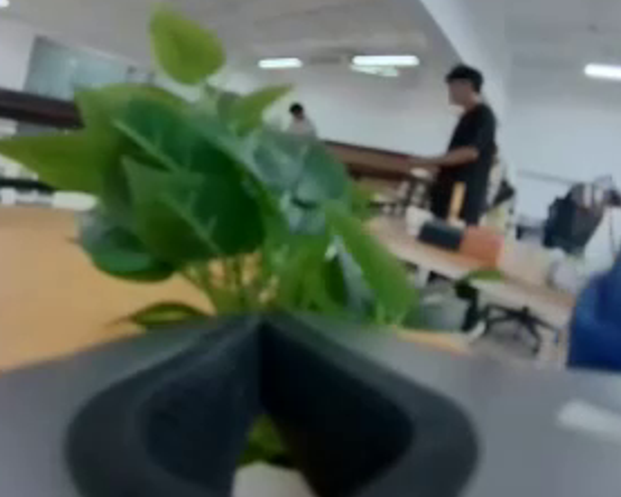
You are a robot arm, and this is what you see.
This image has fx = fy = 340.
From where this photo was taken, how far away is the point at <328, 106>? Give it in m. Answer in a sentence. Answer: It's about 6.66 metres away.
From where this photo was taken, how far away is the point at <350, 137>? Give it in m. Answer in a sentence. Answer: It's about 6.68 metres away.
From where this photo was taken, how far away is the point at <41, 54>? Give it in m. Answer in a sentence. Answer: It's about 4.20 metres away.
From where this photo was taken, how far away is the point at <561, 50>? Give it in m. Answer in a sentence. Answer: It's about 4.30 metres away.
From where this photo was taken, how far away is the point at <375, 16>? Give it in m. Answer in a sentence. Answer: It's about 4.57 metres away.
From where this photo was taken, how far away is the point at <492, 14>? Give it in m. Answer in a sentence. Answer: It's about 3.32 metres away.
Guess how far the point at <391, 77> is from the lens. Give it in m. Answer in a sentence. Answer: The depth is 6.06 metres.
